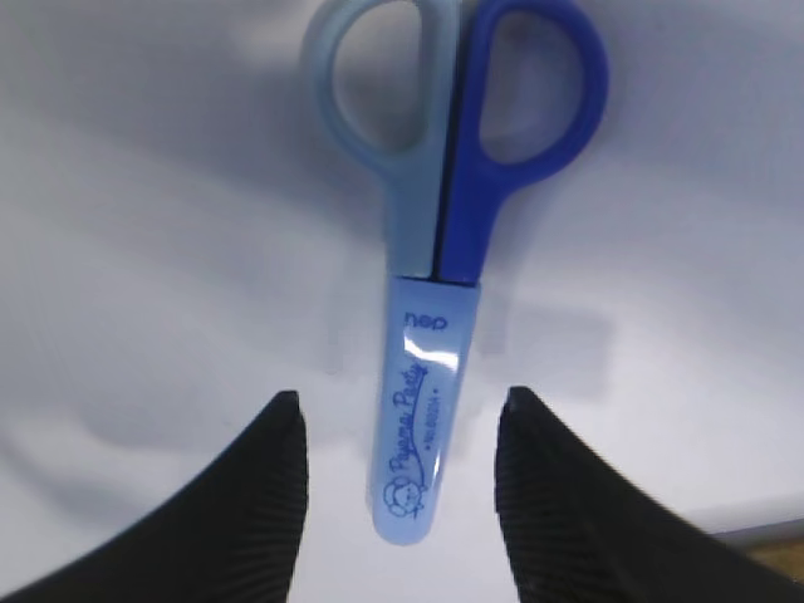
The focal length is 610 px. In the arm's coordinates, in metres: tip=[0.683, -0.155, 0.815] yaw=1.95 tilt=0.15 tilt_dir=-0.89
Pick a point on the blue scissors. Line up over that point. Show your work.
Blue scissors: pixel (440, 250)
Where the gripper would land: (404, 371)
Error right in the picture ~ 0.006 m
Error up in the picture ~ 0.027 m
Picture right, in the arm's axes = (cos(yaw), sin(yaw)) = (cos(1.95), sin(1.95)) = (-0.370, 0.929)
Picture up, in the arm's axes = (-sin(yaw), cos(yaw)) = (-0.929, -0.370)
Move = error right * picture right + error up * picture up = 0.006 * (-0.370, 0.929) + 0.027 * (-0.929, -0.370) = (-0.027, -0.004) m
Target = tip + move = (0.683, -0.155) + (-0.027, -0.004) = (0.656, -0.159) m
Length of the move = sqrt((-0.027)**2 + (-0.004)**2) = 0.027 m
Lined up before moving (within 0.02 m)? 0.027 >= 0.02, so no
